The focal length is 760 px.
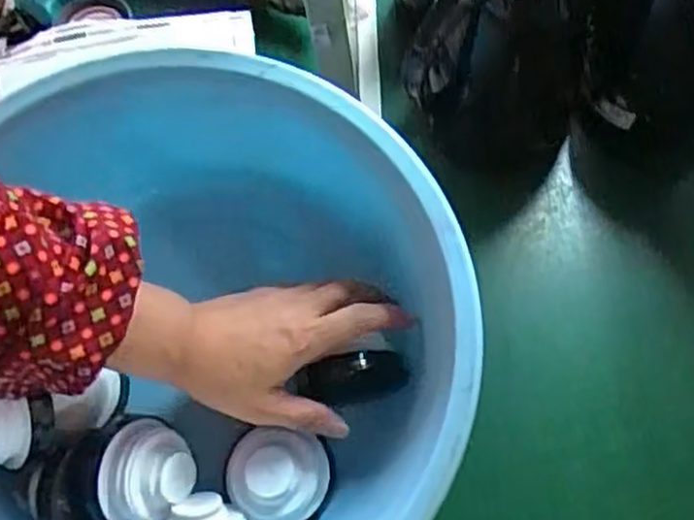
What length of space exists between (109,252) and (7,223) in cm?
5.2

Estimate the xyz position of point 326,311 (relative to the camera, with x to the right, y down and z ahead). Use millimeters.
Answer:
(-13, 34, 506)

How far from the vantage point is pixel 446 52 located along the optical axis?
0.583 metres

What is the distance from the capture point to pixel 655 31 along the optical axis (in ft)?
1.899

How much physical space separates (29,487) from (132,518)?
7.6cm

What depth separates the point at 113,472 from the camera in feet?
1.648

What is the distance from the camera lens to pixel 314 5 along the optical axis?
57.2 centimetres

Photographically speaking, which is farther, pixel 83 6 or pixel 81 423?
pixel 83 6

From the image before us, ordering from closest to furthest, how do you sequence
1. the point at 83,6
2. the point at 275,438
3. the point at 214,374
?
the point at 214,374
the point at 275,438
the point at 83,6

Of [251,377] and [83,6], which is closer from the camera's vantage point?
[251,377]

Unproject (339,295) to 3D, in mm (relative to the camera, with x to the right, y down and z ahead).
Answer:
(-5, 24, 519)

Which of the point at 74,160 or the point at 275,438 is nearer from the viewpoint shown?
the point at 275,438

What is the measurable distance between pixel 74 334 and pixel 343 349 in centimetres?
16.9

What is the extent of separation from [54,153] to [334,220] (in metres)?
0.214

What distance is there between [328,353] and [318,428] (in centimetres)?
5.2

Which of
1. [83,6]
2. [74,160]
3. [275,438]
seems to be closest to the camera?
[275,438]

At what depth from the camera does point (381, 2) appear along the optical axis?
2.371 feet

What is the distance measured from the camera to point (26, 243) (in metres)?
0.405

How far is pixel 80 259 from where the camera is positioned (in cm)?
41.8

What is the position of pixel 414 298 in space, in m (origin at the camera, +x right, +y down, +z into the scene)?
(0.054, 0.030, 0.591)

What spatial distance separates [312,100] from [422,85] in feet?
0.543

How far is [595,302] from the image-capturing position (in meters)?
0.624

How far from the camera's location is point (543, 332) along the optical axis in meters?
0.642
